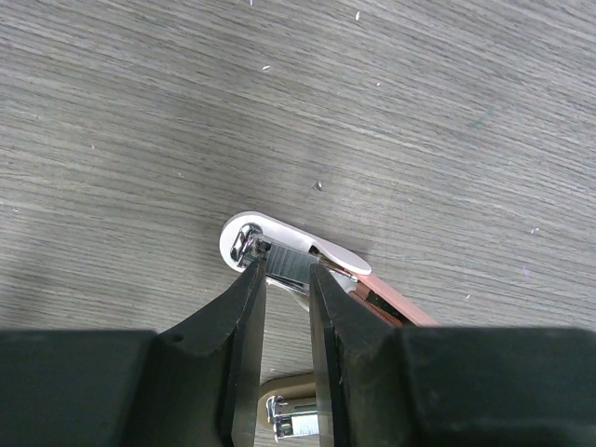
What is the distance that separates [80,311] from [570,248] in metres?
0.250

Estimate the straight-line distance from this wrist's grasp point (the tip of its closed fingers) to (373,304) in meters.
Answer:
0.045

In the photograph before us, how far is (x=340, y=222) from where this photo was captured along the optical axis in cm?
17.2

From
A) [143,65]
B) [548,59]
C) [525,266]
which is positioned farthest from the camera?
[525,266]

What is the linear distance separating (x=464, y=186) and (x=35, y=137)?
0.619ft

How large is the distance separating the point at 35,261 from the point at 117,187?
50 mm

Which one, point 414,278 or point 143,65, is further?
point 414,278

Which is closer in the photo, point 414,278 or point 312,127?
point 312,127

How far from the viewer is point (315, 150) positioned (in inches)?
6.34

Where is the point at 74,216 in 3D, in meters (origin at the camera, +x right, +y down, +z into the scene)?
(-0.093, -0.005, 0.155)

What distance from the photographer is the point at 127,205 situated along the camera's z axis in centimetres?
15.7

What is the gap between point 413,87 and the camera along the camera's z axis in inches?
6.25

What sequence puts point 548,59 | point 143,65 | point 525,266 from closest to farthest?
point 143,65, point 548,59, point 525,266

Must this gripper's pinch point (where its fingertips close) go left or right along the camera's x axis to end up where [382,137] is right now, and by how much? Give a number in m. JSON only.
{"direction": "right", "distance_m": 0.042}

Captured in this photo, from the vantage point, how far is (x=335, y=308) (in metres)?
0.094

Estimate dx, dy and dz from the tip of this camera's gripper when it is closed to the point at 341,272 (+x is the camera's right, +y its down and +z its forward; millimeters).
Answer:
(24, 3, 18)

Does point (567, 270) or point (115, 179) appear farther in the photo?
point (567, 270)

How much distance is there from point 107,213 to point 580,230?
23.5cm

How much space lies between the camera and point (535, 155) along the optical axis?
17.6cm

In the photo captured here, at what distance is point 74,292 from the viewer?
0.165 m

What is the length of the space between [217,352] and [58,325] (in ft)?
0.489

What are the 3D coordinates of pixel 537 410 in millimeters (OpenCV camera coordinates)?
(20, 15, 30)

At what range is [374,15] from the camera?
0.486 feet

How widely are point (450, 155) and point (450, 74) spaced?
0.036m

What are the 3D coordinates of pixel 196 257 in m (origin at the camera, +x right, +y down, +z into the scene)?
(-0.044, 0.014, 0.168)

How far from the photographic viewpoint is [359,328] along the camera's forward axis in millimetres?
81

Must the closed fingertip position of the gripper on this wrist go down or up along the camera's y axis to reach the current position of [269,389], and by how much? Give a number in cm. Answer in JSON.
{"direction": "down", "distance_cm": 6.5}
